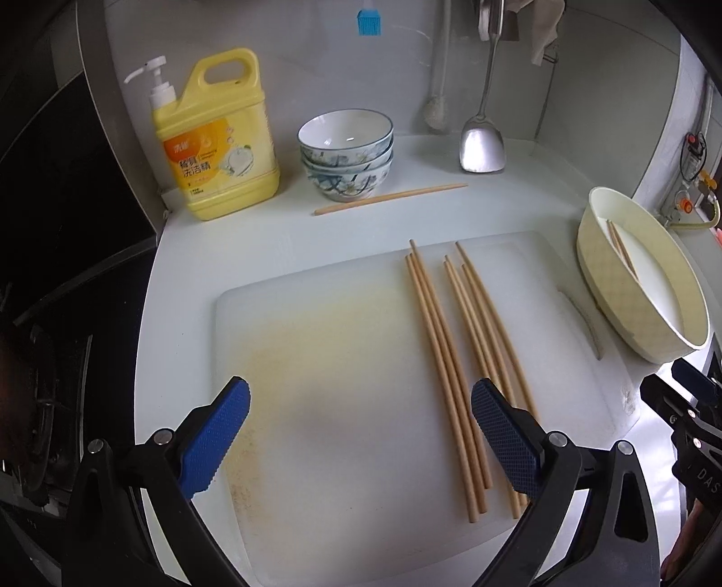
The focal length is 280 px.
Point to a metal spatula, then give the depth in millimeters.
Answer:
(483, 145), 359 millimeters

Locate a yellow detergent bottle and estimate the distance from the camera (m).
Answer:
(221, 140), 0.255 m

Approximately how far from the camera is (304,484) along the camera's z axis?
161mm

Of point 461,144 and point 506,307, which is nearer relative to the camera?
point 506,307

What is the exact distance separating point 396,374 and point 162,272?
12.37 inches

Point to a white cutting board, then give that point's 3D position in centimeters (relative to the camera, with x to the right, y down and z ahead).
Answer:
[343,343], at (-1.4, 3.4, 22.3)

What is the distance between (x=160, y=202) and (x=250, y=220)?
184 millimetres

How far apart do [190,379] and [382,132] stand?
348 mm

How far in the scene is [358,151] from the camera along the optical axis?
26.7 cm

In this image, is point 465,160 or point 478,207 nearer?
point 478,207

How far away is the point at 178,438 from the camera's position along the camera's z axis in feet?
0.206

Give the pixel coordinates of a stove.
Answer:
(68, 271)

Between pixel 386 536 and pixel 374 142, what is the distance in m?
0.356

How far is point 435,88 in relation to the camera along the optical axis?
33.8cm

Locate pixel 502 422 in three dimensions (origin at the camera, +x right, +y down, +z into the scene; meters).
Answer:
(0.050, 0.043, 0.082)

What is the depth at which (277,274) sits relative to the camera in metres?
0.282

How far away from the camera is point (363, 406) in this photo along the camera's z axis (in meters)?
0.195

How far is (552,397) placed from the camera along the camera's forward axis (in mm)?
189

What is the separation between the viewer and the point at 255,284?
0.854ft

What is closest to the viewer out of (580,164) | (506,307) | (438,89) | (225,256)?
(506,307)

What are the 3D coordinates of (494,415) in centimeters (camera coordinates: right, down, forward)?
(5.0, 4.3, 8.9)
